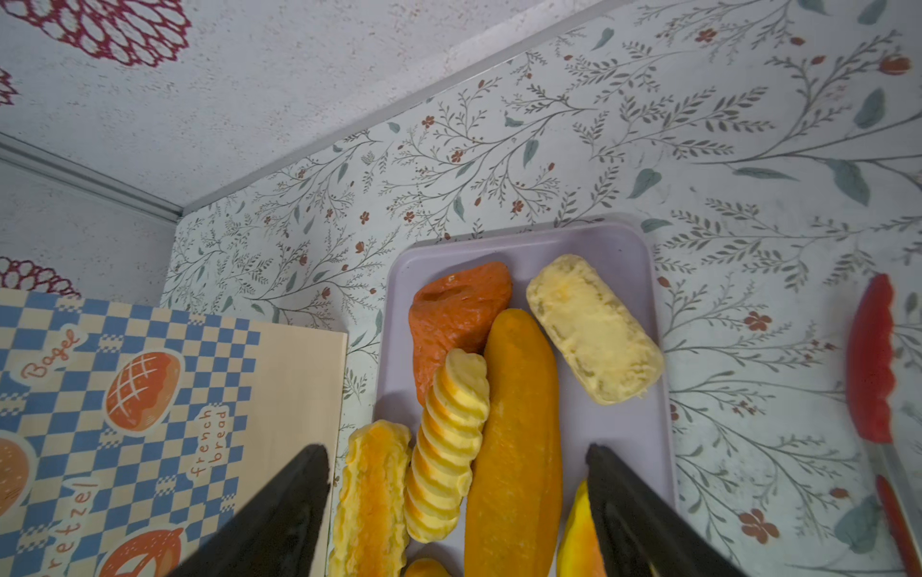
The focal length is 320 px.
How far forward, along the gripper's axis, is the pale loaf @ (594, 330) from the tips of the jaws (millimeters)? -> 132 millimeters
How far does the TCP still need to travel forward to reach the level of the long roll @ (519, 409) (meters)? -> 0.112 meters
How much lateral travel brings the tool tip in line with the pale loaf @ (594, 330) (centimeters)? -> right 10.2 centimeters
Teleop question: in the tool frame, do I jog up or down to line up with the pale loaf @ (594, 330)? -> down
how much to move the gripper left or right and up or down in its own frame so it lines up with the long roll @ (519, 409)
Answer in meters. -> right 0.048 meters, then down 0.101 meters
